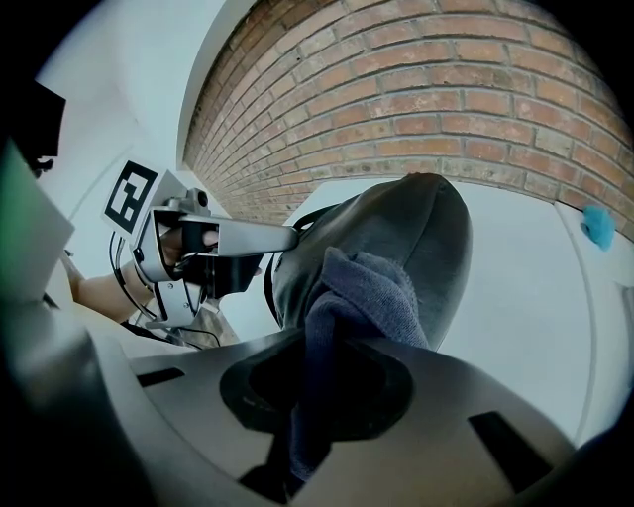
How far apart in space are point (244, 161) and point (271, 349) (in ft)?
3.410

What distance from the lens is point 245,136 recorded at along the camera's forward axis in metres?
0.598

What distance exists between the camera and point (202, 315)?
1.595m

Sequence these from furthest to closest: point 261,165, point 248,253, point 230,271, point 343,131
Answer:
point 261,165 → point 343,131 → point 230,271 → point 248,253

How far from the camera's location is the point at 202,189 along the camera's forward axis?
159.6cm

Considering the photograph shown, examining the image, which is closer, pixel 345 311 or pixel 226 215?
pixel 345 311

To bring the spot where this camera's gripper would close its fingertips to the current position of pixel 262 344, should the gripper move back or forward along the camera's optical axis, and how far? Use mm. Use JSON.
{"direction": "back", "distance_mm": 32}

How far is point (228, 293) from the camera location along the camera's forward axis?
6.30 inches

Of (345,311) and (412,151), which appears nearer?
(345,311)

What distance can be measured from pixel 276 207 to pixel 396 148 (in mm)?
845

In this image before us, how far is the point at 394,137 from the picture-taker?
325mm

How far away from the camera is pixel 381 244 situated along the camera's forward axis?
133mm

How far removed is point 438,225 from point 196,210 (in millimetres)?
246

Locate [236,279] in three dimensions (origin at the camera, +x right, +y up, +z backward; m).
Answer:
(-0.096, -0.030, -0.158)

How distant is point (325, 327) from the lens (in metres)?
0.087

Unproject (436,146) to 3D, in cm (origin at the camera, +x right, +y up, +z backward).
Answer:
(30.5, 28.1, -27.7)

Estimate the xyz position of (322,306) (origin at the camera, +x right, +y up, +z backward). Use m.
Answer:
(0.002, -0.034, -0.093)

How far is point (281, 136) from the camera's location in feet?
1.681

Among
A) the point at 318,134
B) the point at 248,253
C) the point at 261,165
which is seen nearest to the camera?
the point at 248,253

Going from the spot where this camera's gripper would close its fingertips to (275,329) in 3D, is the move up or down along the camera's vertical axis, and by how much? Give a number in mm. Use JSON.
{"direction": "down", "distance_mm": 92}

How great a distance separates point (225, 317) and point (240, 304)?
5.9 cm

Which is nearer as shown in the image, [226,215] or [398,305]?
[398,305]

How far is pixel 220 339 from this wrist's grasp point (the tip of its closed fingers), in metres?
1.733

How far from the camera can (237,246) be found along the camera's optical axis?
0.114 m

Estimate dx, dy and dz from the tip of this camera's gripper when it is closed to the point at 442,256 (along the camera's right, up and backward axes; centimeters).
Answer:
(12.4, 5.0, -1.2)

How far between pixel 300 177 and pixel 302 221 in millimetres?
372

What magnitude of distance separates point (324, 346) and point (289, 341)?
23mm
